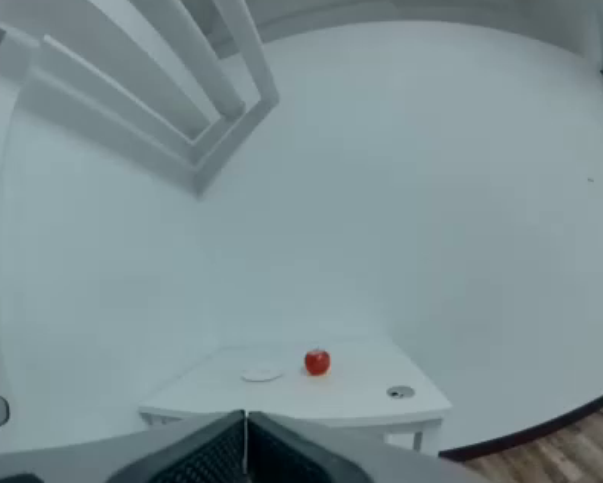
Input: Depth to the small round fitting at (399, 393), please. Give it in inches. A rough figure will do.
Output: 19 inches.
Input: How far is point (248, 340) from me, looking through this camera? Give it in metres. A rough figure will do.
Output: 1.01 metres.
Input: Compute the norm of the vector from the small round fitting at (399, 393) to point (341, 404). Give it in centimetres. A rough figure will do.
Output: 15 centimetres.
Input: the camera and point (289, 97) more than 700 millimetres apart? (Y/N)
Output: Y.
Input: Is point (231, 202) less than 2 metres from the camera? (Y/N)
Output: Y.
